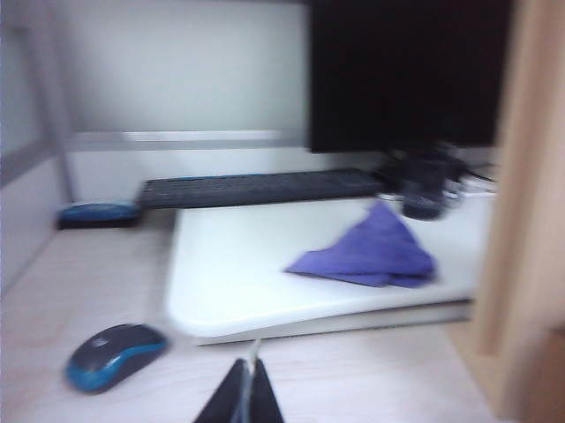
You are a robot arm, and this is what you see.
(1) 10 centimeters of clearance, enough for the blue mouse?
Solution: Yes
(2) If I'm looking through this camera, how far away is the blue mouse? [cm] Digits only.
Solution: 37.8
(3) Estimate how far from the lens the purple cloth is. [cm] Digits only.
Solution: 46.3
(4) Judging from the image, how far is the keyboard at (234,189) from the purple cloth at (377,253)? [cm] Digits only.
Solution: 33.8
